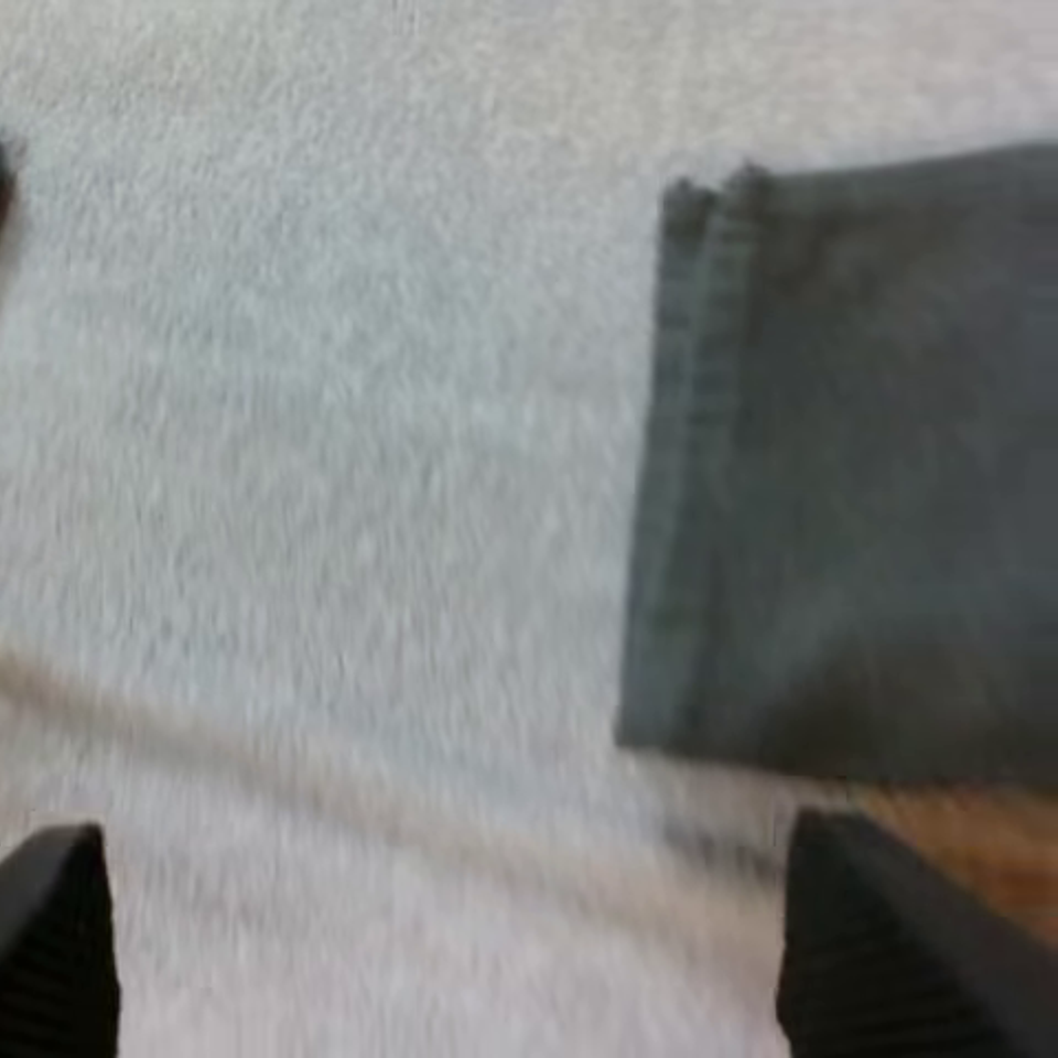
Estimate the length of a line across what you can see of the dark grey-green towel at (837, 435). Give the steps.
Real size ≈ 14.5 cm
Edge pixels: (837, 173), (837, 776)
Apparent size = 776 - 173 = 603 px
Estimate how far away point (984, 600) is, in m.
0.28
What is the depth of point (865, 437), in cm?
29.9
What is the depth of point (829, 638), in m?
0.29
